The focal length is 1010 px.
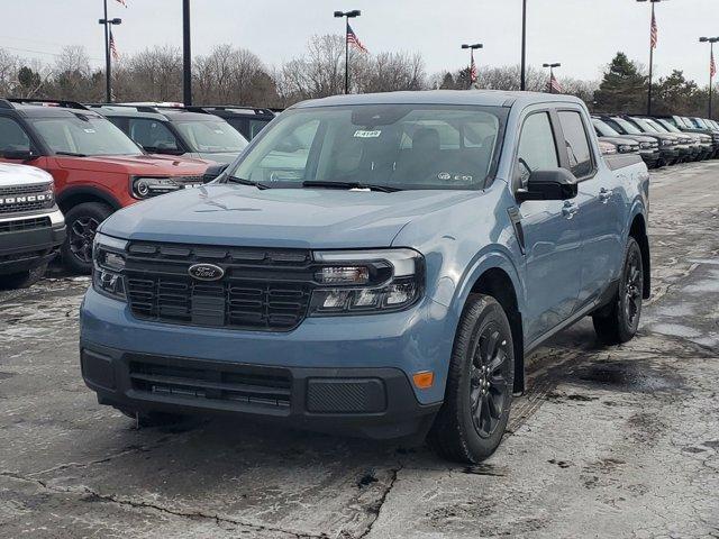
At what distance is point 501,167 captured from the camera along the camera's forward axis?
17.1ft

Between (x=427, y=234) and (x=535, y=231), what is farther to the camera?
(x=535, y=231)

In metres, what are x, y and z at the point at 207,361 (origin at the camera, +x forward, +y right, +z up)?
(4.17, -0.63, -0.38)

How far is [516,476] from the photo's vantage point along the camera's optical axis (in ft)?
14.9

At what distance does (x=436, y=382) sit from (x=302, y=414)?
0.57m

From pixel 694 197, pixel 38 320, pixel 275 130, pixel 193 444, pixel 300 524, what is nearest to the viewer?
pixel 300 524

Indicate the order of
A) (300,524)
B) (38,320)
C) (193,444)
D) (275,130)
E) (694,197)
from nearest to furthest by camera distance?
1. (300,524)
2. (193,444)
3. (275,130)
4. (38,320)
5. (694,197)

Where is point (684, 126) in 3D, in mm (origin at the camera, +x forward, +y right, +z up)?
(43312, 13941, 6140)

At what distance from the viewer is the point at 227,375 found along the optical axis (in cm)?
420

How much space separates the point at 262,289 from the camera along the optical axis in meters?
4.15

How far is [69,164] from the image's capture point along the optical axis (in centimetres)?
1111

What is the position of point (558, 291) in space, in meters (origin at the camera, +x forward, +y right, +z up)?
(5.70, 1.12, -0.12)

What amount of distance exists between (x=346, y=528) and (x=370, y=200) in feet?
5.18

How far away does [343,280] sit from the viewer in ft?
13.4

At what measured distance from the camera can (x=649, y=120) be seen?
1481 inches

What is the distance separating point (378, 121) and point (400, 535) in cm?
252

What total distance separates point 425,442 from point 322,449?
530 millimetres

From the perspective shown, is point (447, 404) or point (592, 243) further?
point (592, 243)

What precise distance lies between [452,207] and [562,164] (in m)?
1.75

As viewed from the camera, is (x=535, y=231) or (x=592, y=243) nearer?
(x=535, y=231)

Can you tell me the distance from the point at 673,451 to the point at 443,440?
4.00ft

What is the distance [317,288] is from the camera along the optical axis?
410 cm

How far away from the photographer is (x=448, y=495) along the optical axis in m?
4.30
